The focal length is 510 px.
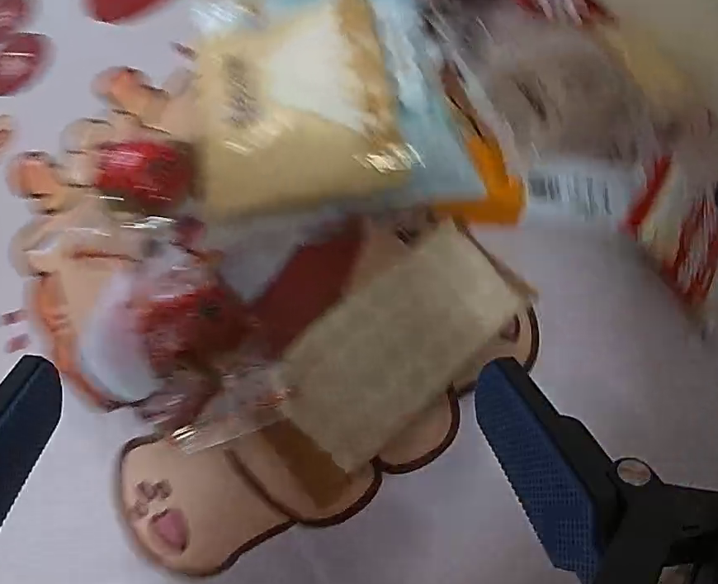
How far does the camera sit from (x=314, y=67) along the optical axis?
210 millimetres

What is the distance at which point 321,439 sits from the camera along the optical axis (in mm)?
193

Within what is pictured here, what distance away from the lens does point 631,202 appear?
0.23m

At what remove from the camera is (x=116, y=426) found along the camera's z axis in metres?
0.19

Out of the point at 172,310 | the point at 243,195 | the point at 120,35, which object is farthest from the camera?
the point at 120,35

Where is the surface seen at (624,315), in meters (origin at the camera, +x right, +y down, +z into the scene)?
(0.135, 0.016, 0.232)

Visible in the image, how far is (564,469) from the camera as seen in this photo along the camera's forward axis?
80 mm

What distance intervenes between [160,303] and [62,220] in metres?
0.09

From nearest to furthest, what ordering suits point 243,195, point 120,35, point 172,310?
1. point 172,310
2. point 243,195
3. point 120,35

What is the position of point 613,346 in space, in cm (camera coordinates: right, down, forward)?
(12.5, 3.0, 22.6)

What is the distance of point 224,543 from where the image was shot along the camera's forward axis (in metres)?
0.18

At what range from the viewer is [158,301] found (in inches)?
7.42

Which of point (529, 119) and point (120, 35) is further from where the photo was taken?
point (120, 35)

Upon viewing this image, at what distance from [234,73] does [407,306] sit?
0.13m

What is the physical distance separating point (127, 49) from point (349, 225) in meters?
0.18

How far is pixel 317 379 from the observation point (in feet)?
0.65

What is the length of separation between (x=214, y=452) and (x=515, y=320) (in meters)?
0.14

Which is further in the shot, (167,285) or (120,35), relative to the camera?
(120,35)

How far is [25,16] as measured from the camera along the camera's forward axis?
0.882 feet

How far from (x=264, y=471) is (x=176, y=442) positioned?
3.8cm

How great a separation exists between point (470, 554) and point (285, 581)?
7.6 centimetres

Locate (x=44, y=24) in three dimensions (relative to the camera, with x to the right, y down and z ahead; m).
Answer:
(-0.215, -0.184, 0.267)

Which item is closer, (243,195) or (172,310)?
(172,310)
